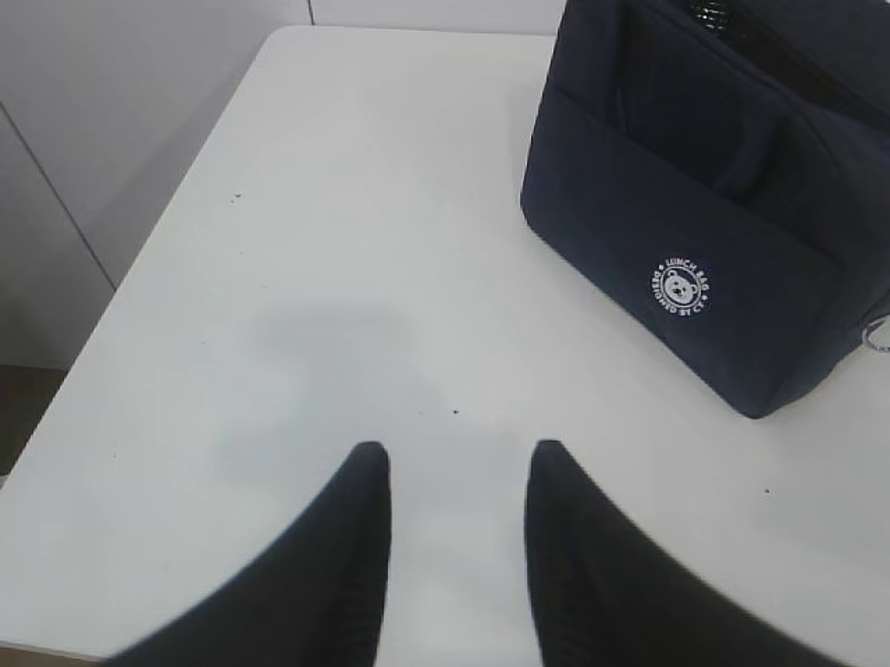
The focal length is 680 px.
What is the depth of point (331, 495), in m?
0.097
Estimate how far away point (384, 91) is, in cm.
57.5
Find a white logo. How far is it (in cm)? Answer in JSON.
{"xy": [682, 285], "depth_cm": 36.2}
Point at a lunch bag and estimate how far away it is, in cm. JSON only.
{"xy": [709, 170], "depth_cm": 32.4}
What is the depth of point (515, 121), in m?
0.545
